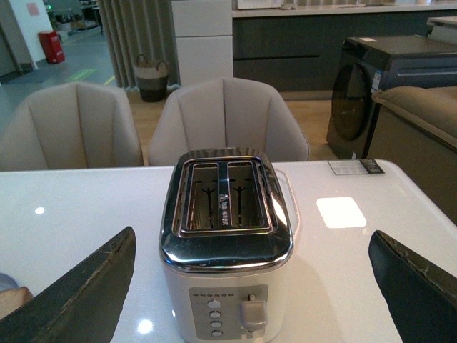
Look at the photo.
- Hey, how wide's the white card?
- Roughly 9.4 cm
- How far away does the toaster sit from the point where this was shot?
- Roughly 31.0 cm
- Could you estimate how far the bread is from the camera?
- Roughly 43.1 cm
